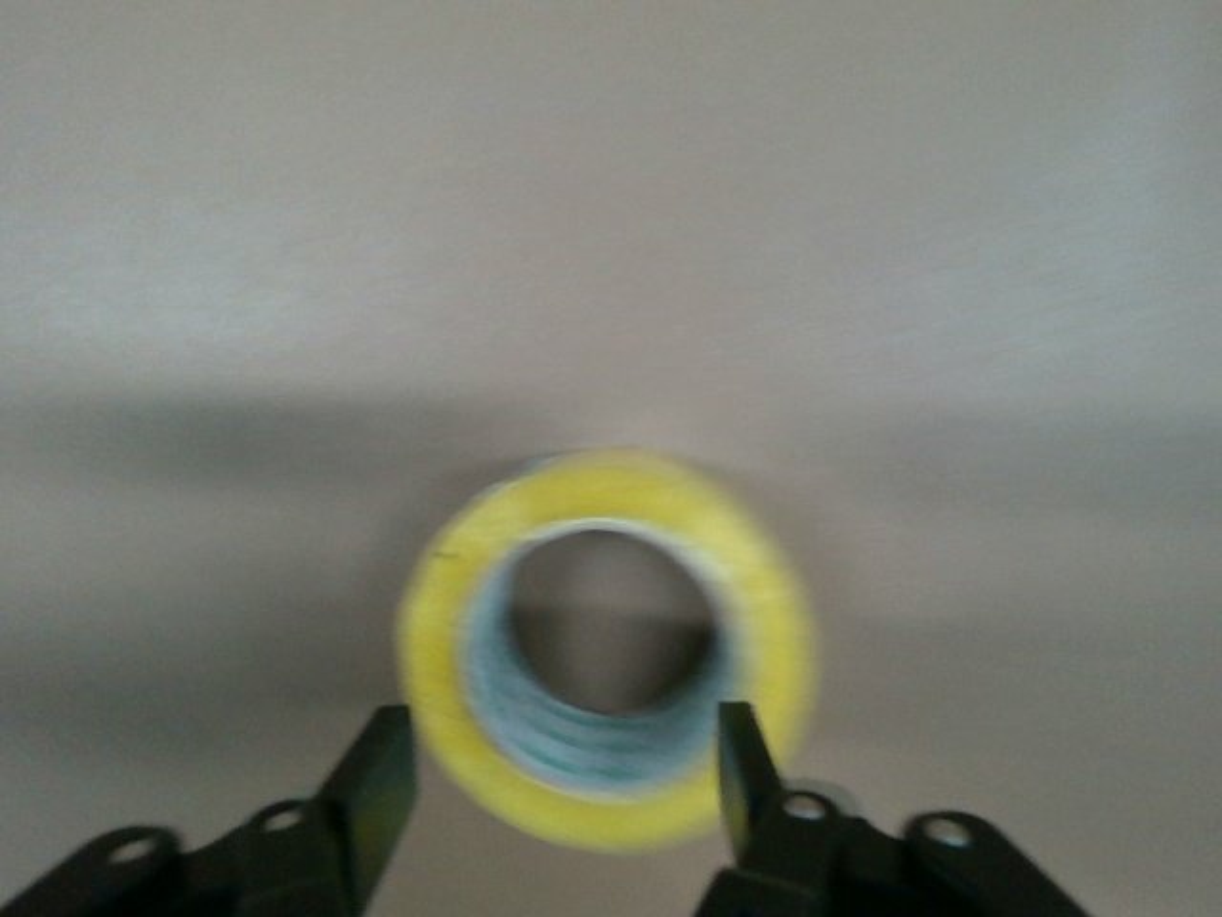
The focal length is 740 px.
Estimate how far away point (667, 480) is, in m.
0.203
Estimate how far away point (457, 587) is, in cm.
20.4
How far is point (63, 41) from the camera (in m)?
0.216
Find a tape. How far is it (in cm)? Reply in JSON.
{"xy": [596, 782], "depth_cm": 20.8}
